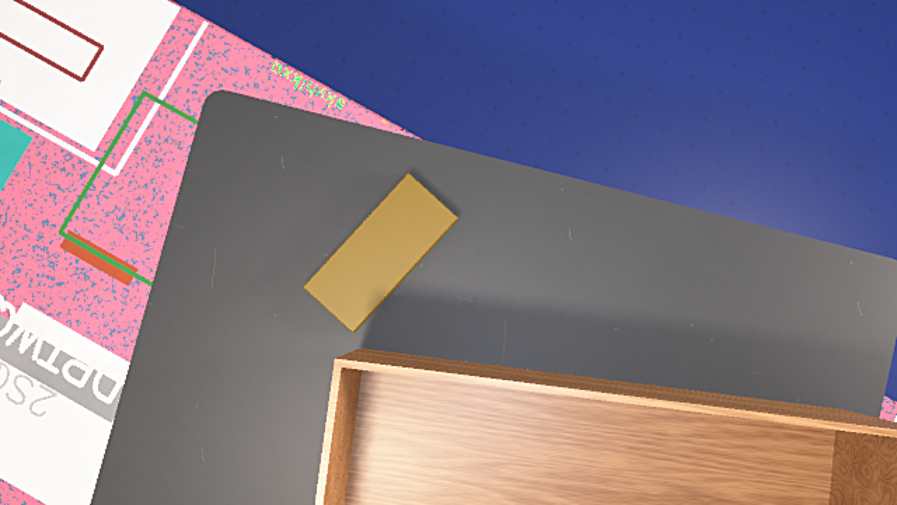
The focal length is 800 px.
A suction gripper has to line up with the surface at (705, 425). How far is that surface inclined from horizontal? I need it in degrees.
0
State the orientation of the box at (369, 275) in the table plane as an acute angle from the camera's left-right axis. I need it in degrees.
48
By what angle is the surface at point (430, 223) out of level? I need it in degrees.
0
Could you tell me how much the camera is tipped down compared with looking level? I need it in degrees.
86
